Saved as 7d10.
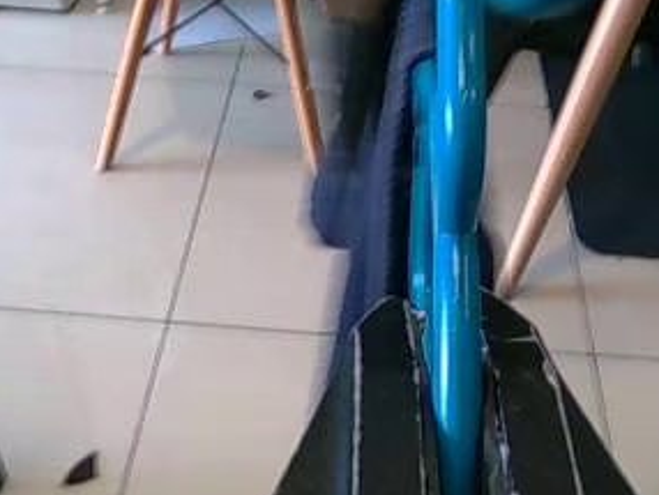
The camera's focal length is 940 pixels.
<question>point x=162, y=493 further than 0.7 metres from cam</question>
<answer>Yes</answer>
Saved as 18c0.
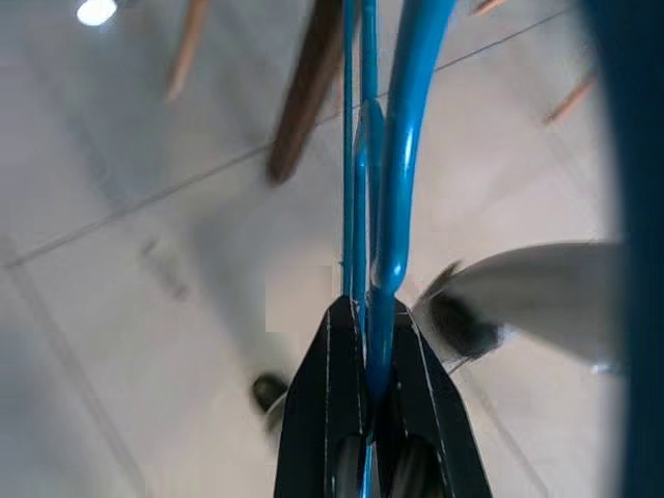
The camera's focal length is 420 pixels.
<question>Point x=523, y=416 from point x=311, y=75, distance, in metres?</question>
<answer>0.756 metres</answer>
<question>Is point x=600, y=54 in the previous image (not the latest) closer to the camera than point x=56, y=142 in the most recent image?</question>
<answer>No</answer>
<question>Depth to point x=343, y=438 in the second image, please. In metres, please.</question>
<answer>0.065 metres</answer>
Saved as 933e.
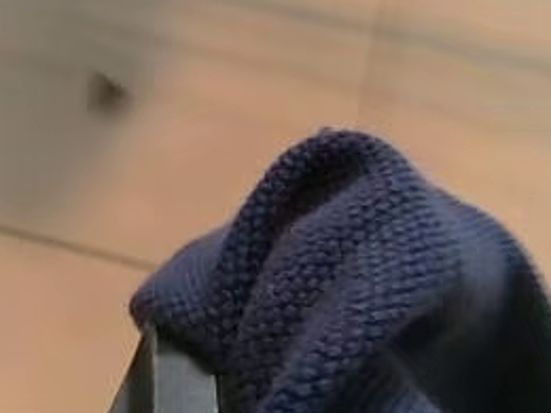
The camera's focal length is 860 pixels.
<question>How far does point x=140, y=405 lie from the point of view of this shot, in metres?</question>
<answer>0.076 metres</answer>
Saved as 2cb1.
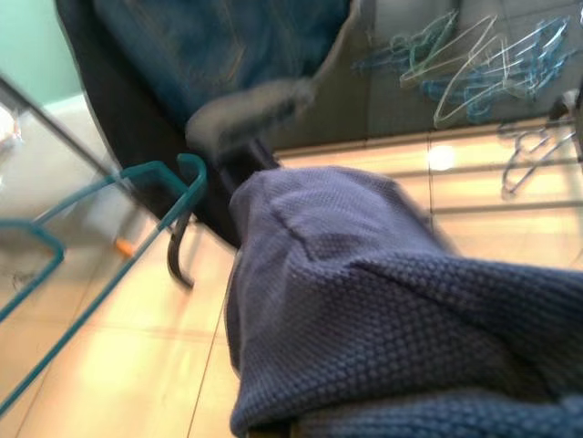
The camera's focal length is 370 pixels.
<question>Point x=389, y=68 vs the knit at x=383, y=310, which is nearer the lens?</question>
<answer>The knit at x=383, y=310</answer>
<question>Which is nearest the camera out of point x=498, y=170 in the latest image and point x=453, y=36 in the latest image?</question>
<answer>Point x=498, y=170 in the latest image</answer>
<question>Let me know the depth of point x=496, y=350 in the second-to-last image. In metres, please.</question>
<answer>0.099 metres</answer>
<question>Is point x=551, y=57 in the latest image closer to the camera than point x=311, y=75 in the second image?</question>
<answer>No</answer>
